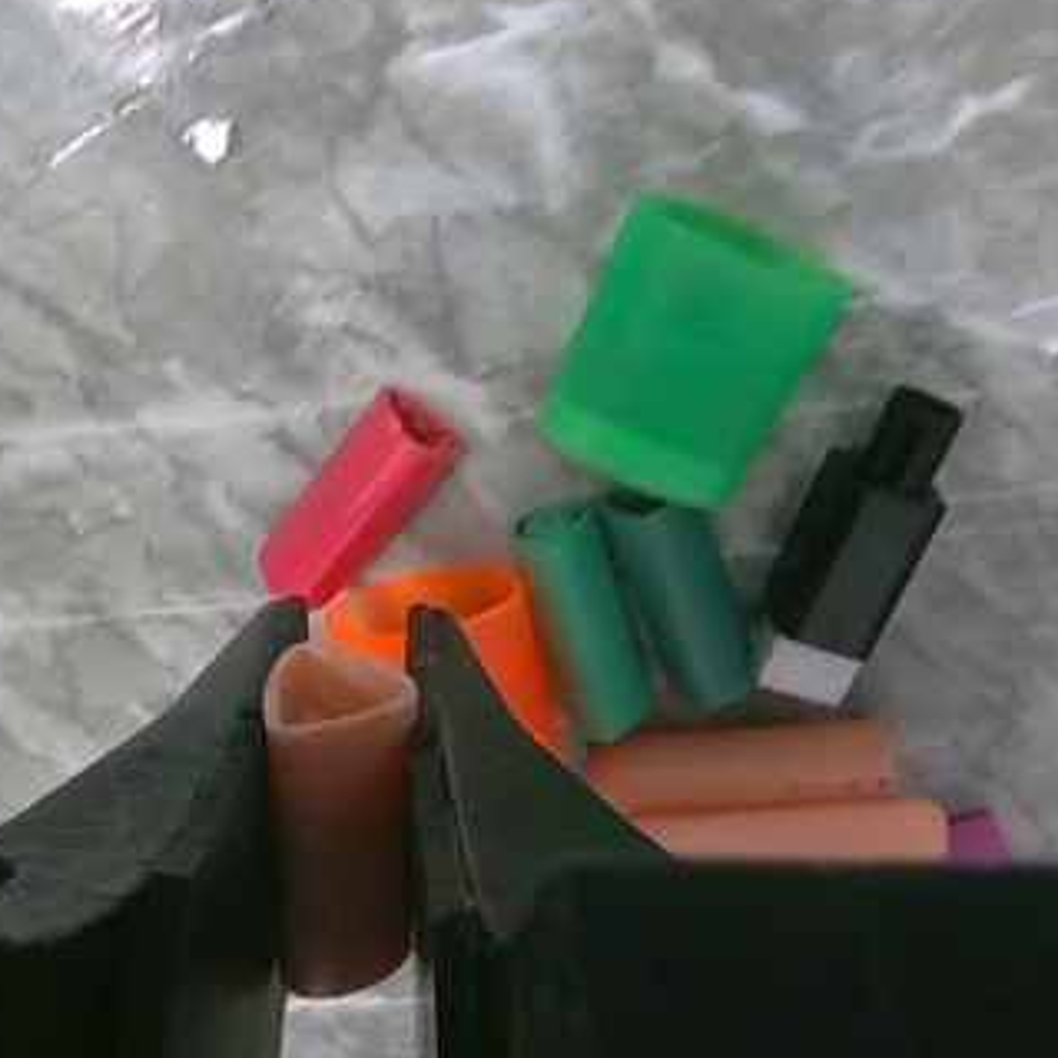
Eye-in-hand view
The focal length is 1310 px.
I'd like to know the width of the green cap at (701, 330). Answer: 0.025 m
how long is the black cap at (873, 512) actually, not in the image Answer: 0.034 m
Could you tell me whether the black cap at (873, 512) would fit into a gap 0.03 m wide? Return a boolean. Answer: true
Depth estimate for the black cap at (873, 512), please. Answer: 0.155 m
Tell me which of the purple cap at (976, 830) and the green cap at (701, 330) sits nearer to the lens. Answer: the green cap
